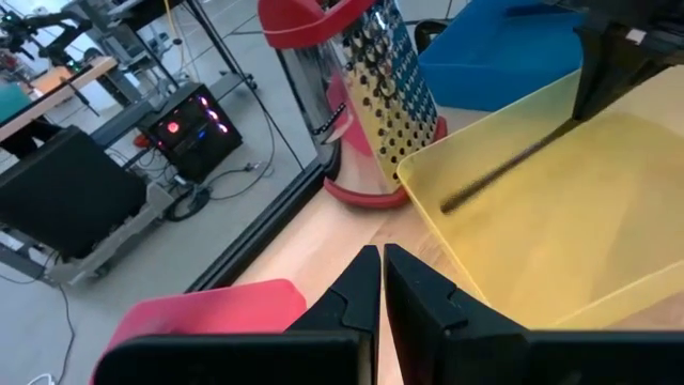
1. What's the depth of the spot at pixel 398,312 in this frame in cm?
The camera is 8.8cm from the spot at pixel 398,312.
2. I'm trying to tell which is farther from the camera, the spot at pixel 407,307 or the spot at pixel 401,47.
The spot at pixel 401,47 is deeper.
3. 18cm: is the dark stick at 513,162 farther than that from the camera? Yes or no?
yes
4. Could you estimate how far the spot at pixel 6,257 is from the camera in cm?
Roughly 200.3cm from the viewpoint.
